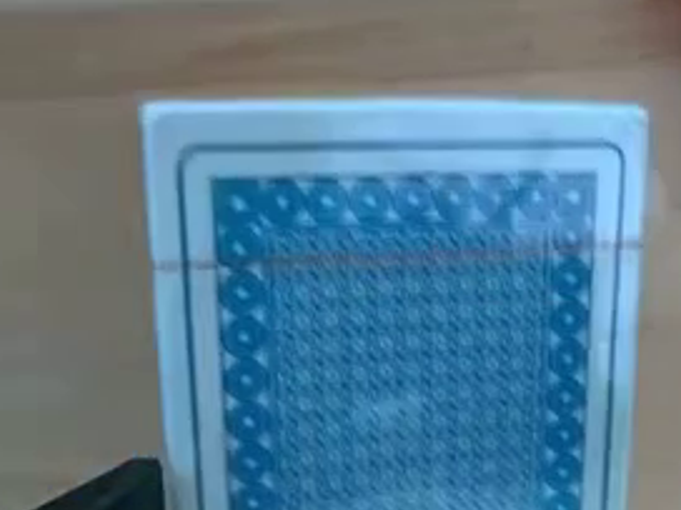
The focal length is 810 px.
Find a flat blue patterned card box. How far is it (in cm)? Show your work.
Pixel: (396, 401)
Edge pixels: (163, 431), (629, 431)
Size in the image = 629 - 163 = 466 px
True size ≈ 6.6 cm
Depth = focal length × true size / size in the image = 810 × 6.6 / 466 = 11.5 cm
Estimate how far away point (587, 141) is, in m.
0.108
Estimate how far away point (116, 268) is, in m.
0.116
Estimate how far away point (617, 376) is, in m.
0.116
